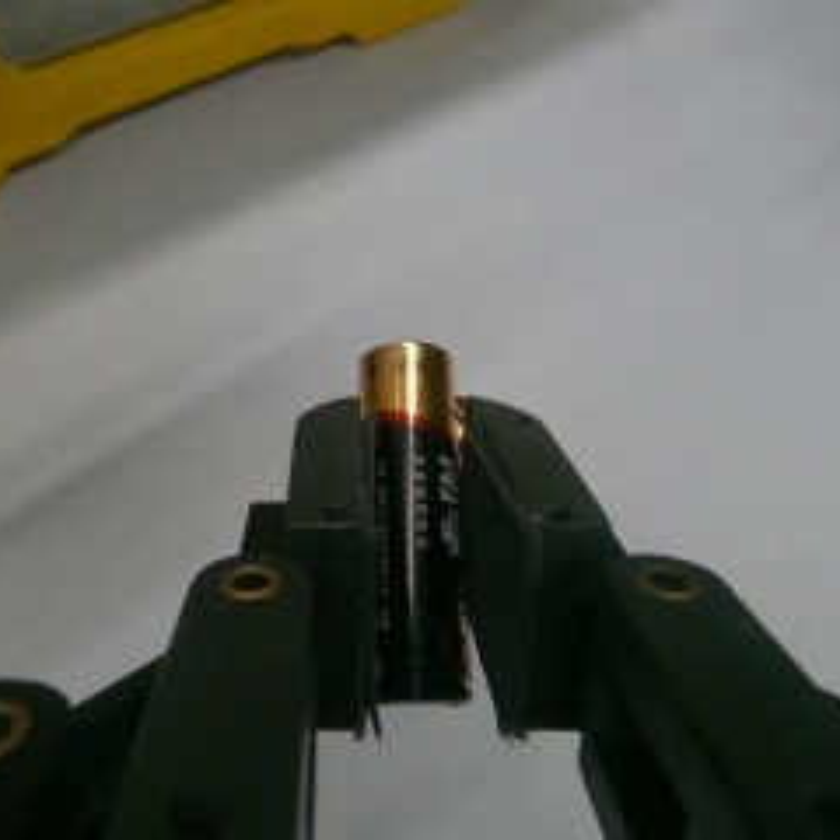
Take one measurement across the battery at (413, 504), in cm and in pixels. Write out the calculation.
Real size ≈ 4.2 cm
Edges: (405, 343), (424, 700)
Apparent size = √((424 − 405)² + (700 − 343)²) = 358 px
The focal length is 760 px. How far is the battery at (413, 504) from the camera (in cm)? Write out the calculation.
Distance from the camera = focal length × real size / apparent size = 760 × 4.2 / 358 = 8.9 cm
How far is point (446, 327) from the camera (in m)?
0.21
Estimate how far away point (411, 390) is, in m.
0.09
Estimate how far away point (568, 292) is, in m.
0.22
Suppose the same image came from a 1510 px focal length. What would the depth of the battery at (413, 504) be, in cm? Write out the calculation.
Distance from the camera = focal length × real size / apparent size = 1510 × 4.2 / 358 = 17.7 cm
